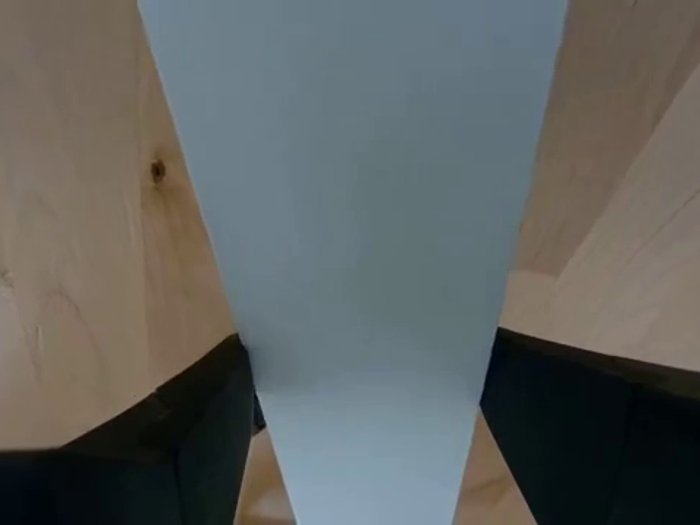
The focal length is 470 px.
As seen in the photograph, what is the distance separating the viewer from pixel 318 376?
97 millimetres

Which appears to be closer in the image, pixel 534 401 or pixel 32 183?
pixel 534 401

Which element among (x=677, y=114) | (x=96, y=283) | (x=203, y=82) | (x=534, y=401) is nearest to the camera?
(x=203, y=82)

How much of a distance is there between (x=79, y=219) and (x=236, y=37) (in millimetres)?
94

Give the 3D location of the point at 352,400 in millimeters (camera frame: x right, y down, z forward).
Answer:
(0, 30, 102)

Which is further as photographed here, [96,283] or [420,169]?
[96,283]

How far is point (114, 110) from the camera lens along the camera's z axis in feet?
0.358

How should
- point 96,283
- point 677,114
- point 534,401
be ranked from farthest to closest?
1. point 96,283
2. point 677,114
3. point 534,401

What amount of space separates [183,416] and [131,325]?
0.347 ft

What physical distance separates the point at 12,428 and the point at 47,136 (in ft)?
0.476

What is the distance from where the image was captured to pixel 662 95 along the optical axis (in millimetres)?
113

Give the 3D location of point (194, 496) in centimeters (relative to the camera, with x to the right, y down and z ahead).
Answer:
(-2.0, 3.1, 6.0)

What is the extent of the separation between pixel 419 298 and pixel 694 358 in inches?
5.72

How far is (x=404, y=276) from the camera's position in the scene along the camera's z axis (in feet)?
0.262

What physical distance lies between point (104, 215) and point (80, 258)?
1.9cm

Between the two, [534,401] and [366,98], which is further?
[534,401]

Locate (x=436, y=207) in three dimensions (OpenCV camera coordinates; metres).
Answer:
(0.013, -0.008, 0.072)

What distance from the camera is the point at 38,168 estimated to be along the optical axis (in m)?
0.117

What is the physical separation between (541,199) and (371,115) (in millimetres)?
82

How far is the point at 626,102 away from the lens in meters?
0.114

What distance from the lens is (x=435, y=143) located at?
0.215 feet

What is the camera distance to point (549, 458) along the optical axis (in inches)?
3.19

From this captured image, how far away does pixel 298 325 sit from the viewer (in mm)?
88
